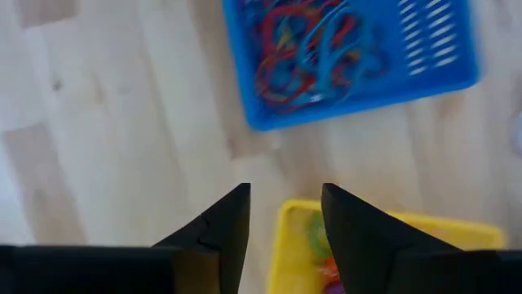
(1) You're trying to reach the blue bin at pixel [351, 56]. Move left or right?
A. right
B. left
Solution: A
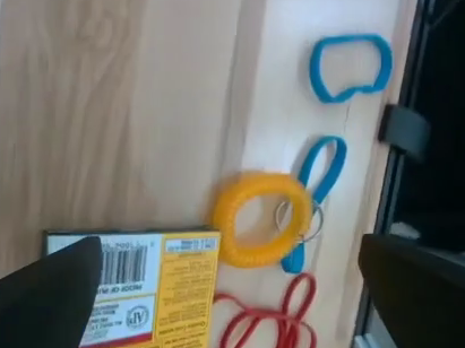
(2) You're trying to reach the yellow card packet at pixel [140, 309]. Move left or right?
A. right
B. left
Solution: B
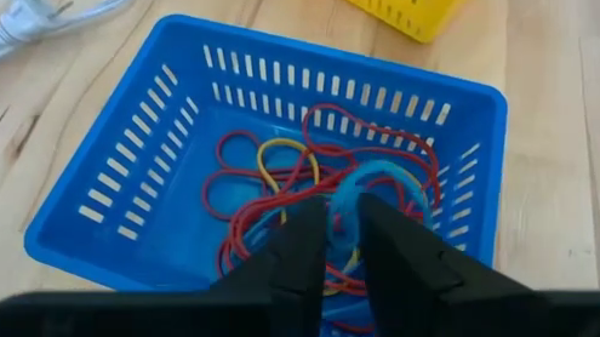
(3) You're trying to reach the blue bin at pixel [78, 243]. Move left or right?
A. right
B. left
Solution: B
